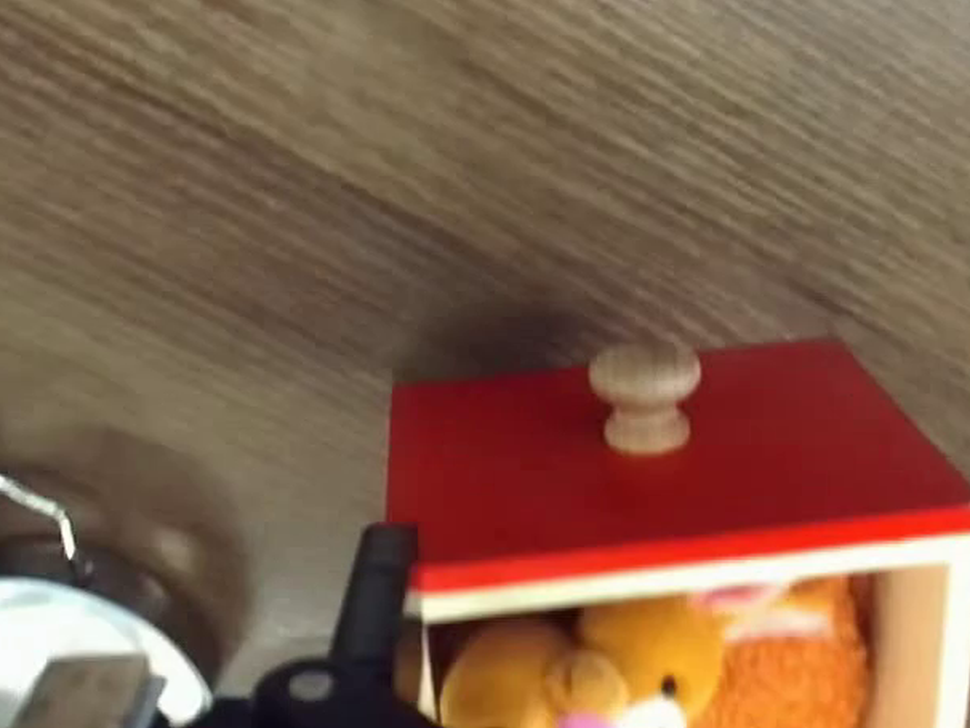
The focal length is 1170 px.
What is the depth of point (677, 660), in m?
0.192
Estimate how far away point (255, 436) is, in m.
0.304
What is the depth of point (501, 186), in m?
0.281
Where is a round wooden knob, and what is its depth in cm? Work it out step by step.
Pixel: (642, 378)
Endpoints: (645, 344), (645, 453)
Apparent size = 453 - 344 = 109 px
Real size ≈ 2.1 cm
Depth = focal length × real size / apparent size = 1170 × 2.1 / 109 = 22.5 cm
